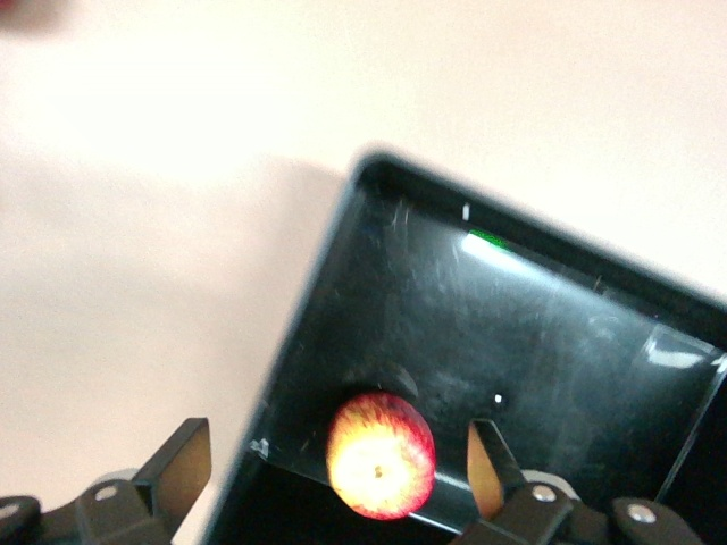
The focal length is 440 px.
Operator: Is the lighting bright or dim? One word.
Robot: Bright
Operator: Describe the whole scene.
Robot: A red and yellow apple sits in a shiny black rectangular tray on a pale surface. Two dark gripper fingers reach in from the bottom edge, one on each side of the apple. A bit of something red shows in the top left corner.
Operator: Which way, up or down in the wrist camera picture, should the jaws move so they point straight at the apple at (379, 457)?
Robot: It has to go down to point at the apple at (379, 457).
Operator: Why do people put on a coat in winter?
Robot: People wear a coat in winter to stay warm in the cold.
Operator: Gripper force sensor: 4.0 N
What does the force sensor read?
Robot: 4.0 N
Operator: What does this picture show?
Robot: It shows a robot gripper above a black tray with an apple in it.
